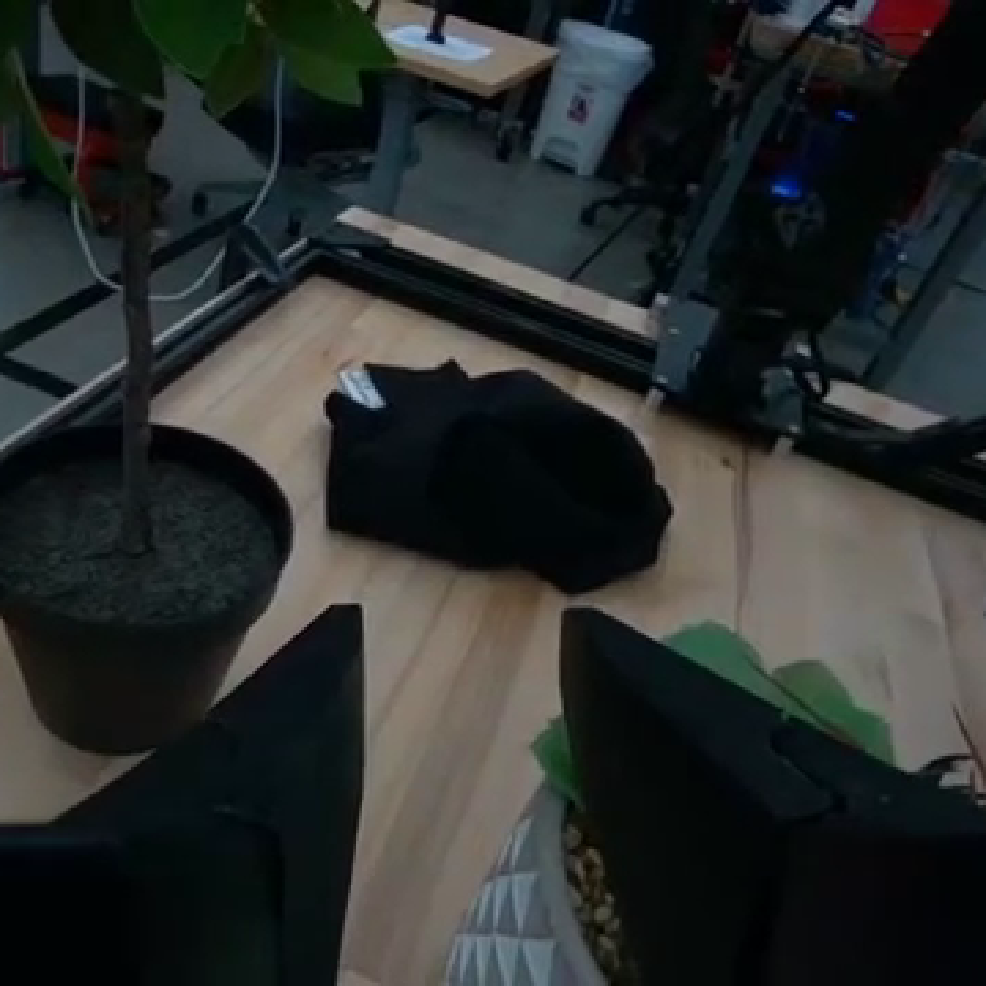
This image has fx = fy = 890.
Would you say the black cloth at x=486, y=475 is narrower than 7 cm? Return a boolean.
false
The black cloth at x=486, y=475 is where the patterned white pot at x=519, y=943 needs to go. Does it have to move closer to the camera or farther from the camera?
farther
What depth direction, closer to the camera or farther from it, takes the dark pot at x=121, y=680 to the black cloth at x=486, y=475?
farther
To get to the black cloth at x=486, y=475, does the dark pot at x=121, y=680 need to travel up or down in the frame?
up
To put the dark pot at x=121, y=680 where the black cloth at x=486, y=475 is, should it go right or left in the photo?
right
